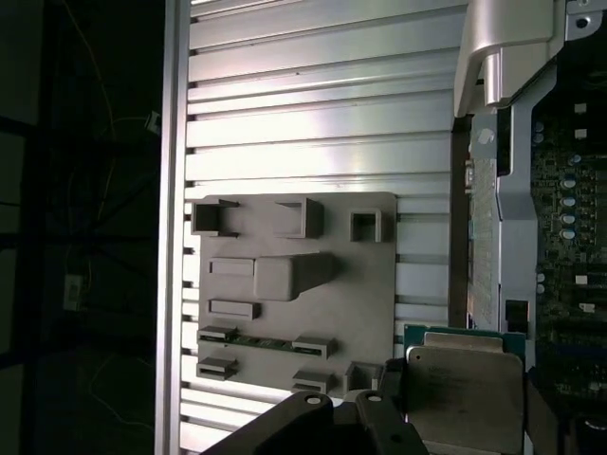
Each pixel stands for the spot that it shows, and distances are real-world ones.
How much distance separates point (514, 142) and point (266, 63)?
280 mm

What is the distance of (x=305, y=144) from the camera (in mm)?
376

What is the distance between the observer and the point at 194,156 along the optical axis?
418 mm

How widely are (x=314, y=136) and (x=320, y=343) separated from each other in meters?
0.199

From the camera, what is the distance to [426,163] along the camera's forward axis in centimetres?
33.6

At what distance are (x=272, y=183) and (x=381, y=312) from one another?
16.7 cm

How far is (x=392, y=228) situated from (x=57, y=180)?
1721mm

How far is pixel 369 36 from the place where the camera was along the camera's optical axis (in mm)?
358

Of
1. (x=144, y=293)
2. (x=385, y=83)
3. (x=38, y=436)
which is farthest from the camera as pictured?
(x=38, y=436)

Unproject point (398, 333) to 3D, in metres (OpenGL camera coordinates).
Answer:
(0.088, -0.089, -0.339)

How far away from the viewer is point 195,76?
1.377ft

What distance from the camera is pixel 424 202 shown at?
33.5cm

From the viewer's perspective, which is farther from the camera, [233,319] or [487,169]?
[233,319]

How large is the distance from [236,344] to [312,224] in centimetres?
14.1

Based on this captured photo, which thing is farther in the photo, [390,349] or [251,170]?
[251,170]

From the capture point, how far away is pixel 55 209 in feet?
5.282

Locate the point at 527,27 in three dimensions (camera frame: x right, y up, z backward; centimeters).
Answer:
(10.9, 9.9, -17.9)

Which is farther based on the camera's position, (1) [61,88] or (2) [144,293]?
(1) [61,88]

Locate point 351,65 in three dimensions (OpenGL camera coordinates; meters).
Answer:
(0.048, 0.164, -0.363)

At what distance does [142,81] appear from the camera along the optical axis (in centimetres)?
147.1

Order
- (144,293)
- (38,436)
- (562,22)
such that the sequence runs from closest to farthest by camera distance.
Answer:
(562,22)
(144,293)
(38,436)

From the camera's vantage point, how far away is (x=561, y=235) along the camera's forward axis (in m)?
0.291

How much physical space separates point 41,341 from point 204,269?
1.644 meters
